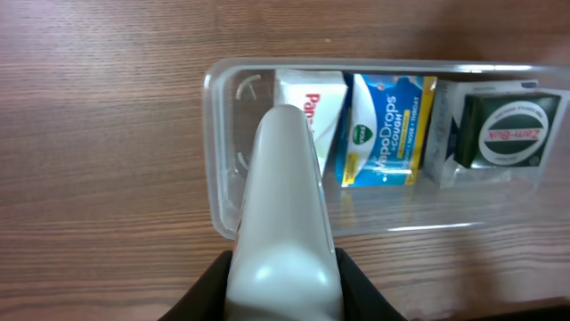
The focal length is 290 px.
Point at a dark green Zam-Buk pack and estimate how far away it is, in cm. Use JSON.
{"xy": [508, 120], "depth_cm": 23.6}
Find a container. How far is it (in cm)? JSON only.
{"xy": [416, 208], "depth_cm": 35.1}
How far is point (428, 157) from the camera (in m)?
0.30
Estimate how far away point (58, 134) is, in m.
0.27
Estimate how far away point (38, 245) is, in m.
0.31
